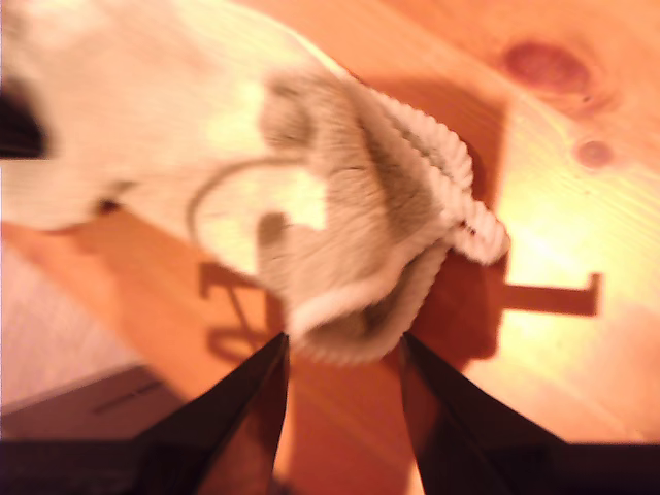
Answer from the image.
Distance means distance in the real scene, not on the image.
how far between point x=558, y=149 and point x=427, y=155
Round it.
5 centimetres
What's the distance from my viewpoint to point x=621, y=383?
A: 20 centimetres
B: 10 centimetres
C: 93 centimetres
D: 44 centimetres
A: 20 centimetres
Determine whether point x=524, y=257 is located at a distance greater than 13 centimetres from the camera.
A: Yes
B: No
A: Yes
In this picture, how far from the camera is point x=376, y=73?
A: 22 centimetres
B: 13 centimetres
A: 22 centimetres
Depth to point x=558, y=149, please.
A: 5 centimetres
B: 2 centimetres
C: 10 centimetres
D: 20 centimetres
D: 20 centimetres
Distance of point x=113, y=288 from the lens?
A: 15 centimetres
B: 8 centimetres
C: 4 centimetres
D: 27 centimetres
D: 27 centimetres
